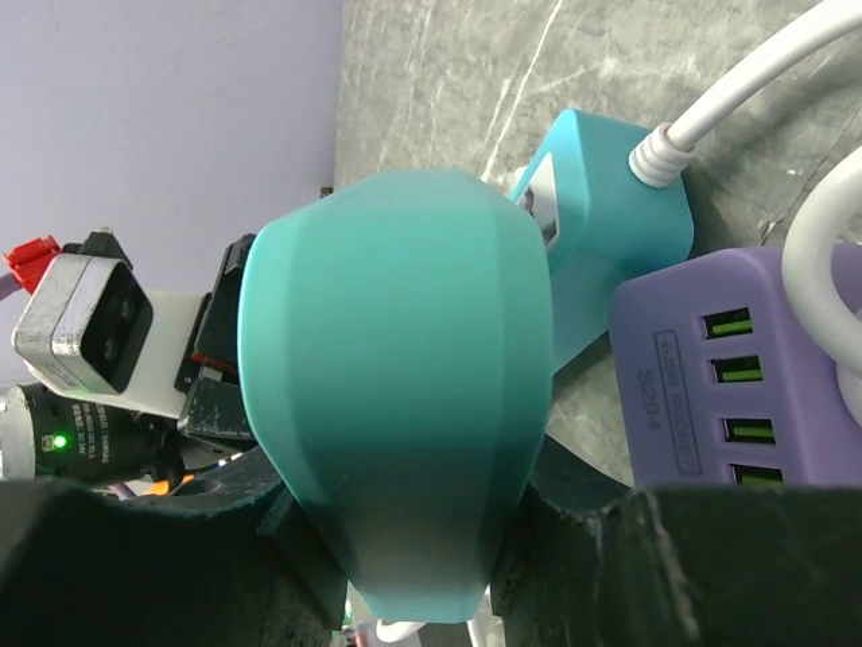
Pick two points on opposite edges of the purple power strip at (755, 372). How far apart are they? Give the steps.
Real size ~ 4.9 cm
Edge pixels: (621, 394), (831, 361)
Apparent size = sqrt((831 - 621)**2 + (394 - 361)**2) = 213 px
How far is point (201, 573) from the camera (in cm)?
5.4
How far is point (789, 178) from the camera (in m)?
0.123
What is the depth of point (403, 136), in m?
0.378
